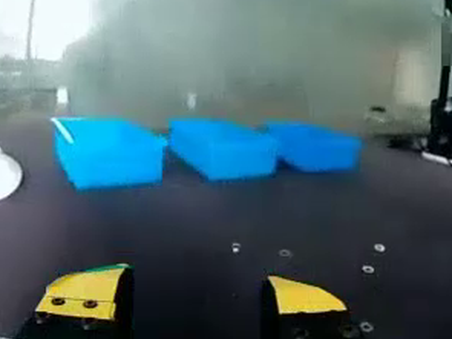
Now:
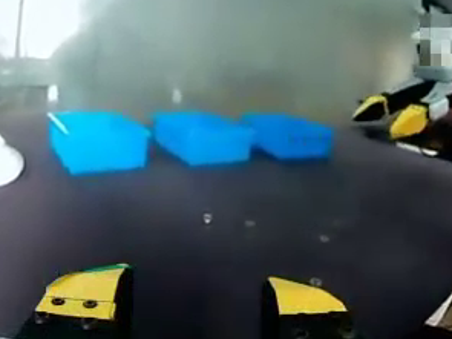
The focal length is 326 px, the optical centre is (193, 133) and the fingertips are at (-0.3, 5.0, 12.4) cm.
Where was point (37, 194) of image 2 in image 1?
[38, 210]
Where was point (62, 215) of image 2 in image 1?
[62, 240]
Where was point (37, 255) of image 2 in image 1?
[36, 278]
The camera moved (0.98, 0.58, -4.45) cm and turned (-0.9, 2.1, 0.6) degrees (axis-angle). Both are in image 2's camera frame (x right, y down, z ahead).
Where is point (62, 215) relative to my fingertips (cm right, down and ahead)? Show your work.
Match in image 1: (62, 240)
Lens distortion: too large to triangulate
Estimated depth ≈ 28.3 cm
Right of the camera ≈ -12.4 cm
Down from the camera ≈ 7.8 cm
From the fingertips = (right, down, depth) − fingertips = (-12.4, 7.8, 28.3) − (-0.3, 5.0, 12.4) = (-12.1, 2.8, 15.9) cm
Would the fingertips close on that exact spot? no
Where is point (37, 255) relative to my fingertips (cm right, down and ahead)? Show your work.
Match in image 1: (36, 278)
Lens distortion: too large to triangulate
Estimated depth ≈ 21.3 cm
Right of the camera ≈ -11.7 cm
Down from the camera ≈ 9.2 cm
From the fingertips = (right, down, depth) − fingertips = (-11.7, 9.2, 21.3) − (-0.3, 5.0, 12.4) = (-11.4, 4.2, 8.9) cm
Would the fingertips close on that exact spot? no
